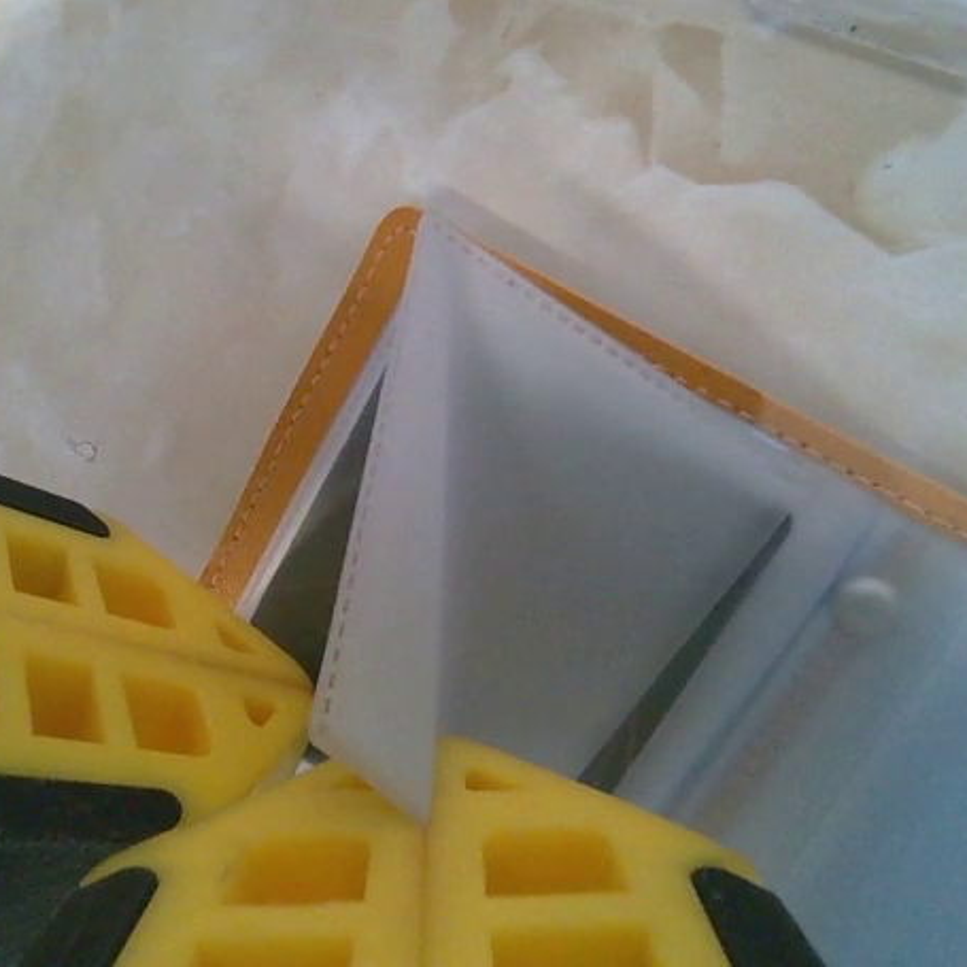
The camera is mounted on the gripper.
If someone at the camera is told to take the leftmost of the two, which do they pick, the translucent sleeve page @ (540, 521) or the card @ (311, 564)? the card
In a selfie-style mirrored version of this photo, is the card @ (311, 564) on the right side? yes
